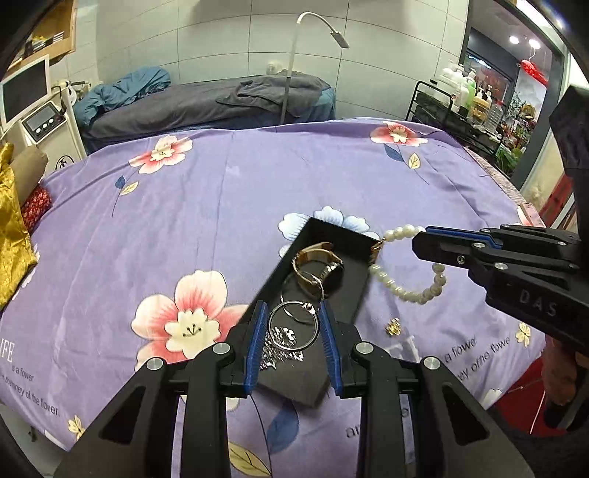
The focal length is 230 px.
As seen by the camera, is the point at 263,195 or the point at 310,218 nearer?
the point at 310,218

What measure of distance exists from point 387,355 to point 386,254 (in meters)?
0.235

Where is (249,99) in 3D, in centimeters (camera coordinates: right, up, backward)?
(-16.4, 53.9, -67.9)

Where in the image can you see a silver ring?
(293,330)

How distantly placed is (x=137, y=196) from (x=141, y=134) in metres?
0.779

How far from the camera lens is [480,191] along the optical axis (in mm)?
332

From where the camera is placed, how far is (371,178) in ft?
1.324

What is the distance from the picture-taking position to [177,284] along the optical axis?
24.6 cm

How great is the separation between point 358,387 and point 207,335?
18.8cm

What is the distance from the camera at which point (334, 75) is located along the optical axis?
1.069 meters

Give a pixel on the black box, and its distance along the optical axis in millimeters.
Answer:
(351, 301), 249 millimeters

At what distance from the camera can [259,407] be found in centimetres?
16.8

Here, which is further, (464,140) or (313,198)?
(464,140)

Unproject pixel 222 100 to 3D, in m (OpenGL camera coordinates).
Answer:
(-0.276, 0.567, -0.698)

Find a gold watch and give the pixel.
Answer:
[318, 266]

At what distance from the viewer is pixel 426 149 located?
0.450 metres

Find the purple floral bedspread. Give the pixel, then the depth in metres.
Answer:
(176, 228), 0.304 metres

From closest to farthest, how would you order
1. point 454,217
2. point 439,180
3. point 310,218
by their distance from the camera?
point 310,218 → point 454,217 → point 439,180

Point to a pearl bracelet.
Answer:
(409, 265)

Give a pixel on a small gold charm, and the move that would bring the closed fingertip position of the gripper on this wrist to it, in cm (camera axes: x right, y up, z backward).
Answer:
(394,327), offset (11.0, -5.2, -9.0)

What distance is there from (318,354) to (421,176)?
413mm

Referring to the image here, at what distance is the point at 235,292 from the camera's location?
250mm

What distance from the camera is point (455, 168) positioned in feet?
1.274
